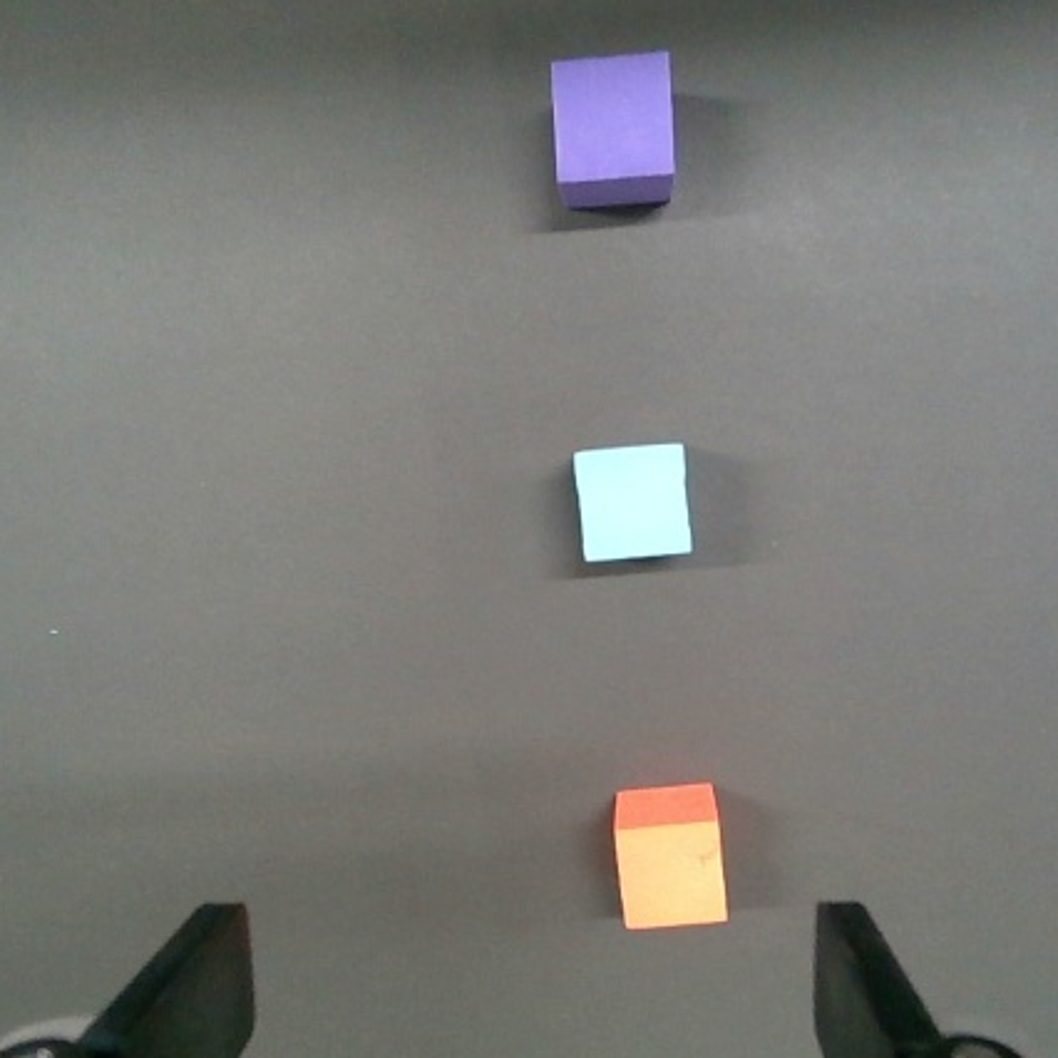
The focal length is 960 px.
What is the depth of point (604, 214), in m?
0.557
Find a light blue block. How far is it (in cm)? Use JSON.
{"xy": [629, 488], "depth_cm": 52.6}
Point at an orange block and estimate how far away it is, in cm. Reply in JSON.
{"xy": [666, 828], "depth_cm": 55.8}
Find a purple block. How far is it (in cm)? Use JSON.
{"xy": [612, 98], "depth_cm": 49.3}
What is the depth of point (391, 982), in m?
0.647
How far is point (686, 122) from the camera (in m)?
0.546
